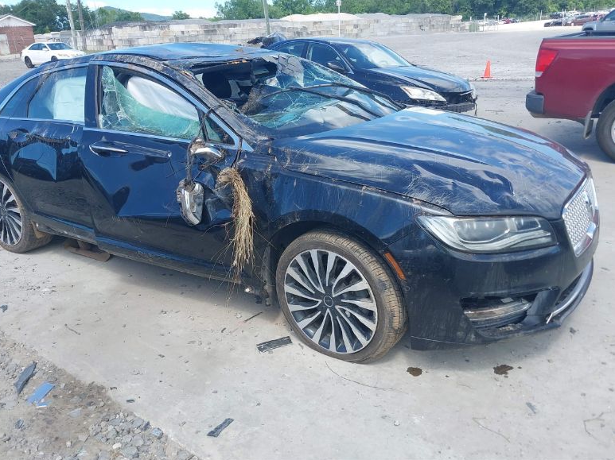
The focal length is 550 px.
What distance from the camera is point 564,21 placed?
56.8 meters

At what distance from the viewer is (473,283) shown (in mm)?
2619

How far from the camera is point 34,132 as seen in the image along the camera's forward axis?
14.0ft

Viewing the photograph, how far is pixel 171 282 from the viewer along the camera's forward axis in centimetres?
430

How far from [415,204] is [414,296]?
1.52 feet

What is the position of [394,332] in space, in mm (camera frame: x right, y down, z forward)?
(455, 538, 2880)

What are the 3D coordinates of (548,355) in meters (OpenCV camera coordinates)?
(1.36, 0.71, 3.11)

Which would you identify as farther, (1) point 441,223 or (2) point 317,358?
(2) point 317,358

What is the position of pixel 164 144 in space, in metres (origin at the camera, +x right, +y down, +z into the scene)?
(-0.91, -0.54, 3.46)

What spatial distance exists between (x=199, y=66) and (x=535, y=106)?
15.8 ft

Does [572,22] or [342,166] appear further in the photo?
[572,22]

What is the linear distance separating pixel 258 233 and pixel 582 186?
1.88 metres

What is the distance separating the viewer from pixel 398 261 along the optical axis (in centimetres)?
271

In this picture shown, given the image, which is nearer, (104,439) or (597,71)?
(104,439)

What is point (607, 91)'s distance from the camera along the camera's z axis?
647 centimetres

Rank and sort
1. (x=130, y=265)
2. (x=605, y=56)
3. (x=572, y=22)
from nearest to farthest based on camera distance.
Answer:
(x=130, y=265) → (x=605, y=56) → (x=572, y=22)

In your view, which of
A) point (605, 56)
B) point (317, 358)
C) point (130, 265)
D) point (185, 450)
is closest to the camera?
point (185, 450)

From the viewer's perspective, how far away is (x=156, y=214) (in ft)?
11.7

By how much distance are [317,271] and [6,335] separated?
220cm

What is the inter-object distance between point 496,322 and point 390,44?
38252 mm

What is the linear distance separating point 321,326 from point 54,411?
4.91 feet

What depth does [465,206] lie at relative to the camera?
264 cm

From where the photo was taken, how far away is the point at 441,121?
148 inches
